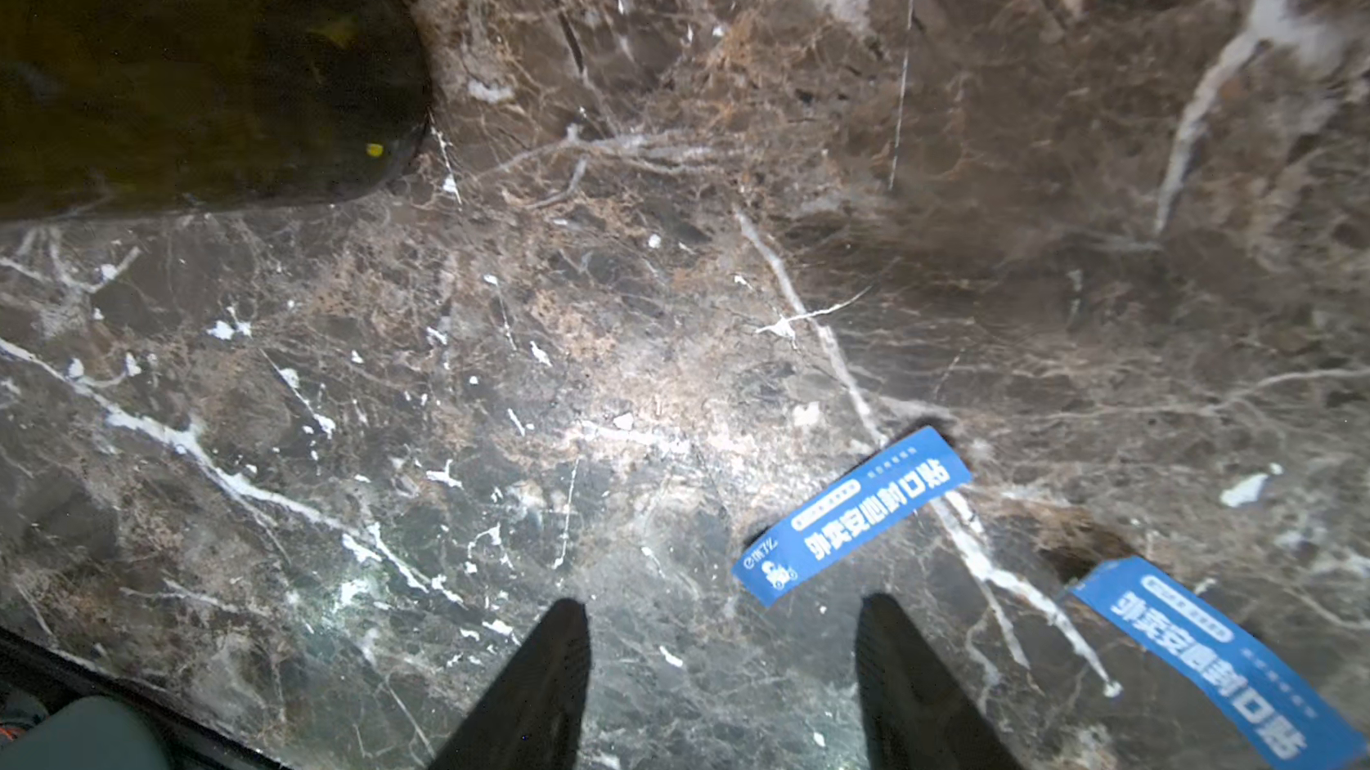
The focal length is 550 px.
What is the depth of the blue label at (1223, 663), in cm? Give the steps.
Real span ≈ 1.9 cm
Edges: (1201, 689), (1249, 635)
Span in the image = √((1249 - 1201)² + (689 - 635)²) = 72 px
Distance from the camera = focal length × real span / span in the image = 550 × 1.9 / 72 = 14.5 cm
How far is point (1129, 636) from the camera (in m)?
0.157
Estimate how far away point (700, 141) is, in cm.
15.9
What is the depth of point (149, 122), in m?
0.111
